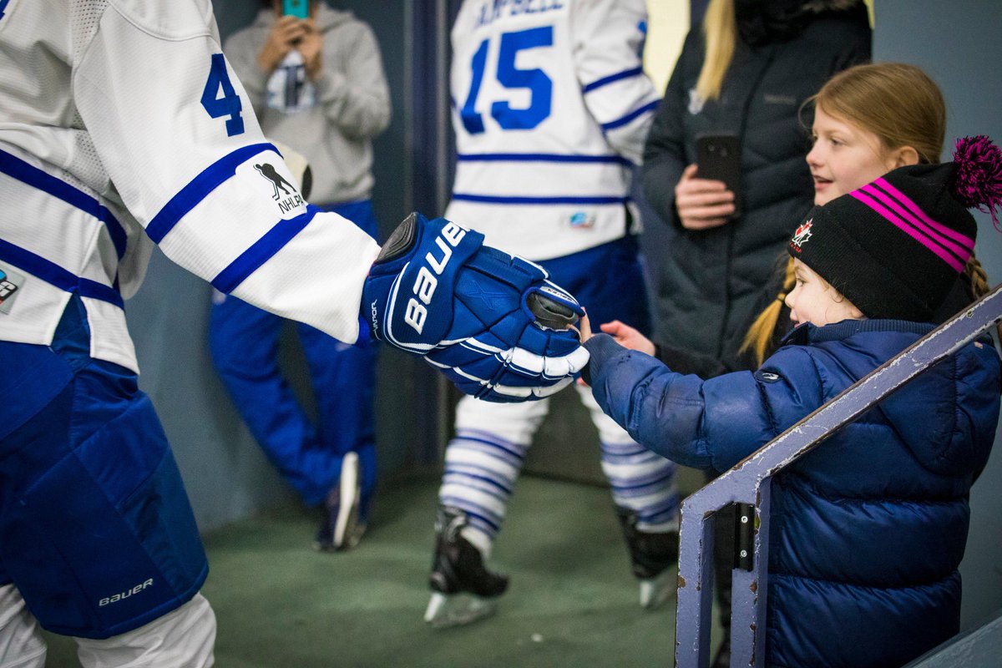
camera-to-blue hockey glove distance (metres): 2.2
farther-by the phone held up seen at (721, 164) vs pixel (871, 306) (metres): 0.7
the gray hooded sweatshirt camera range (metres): 3.7
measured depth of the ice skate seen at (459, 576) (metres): 3.2
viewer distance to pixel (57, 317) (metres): 2.2
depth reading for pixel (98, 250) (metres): 2.2
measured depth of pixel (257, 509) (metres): 4.0
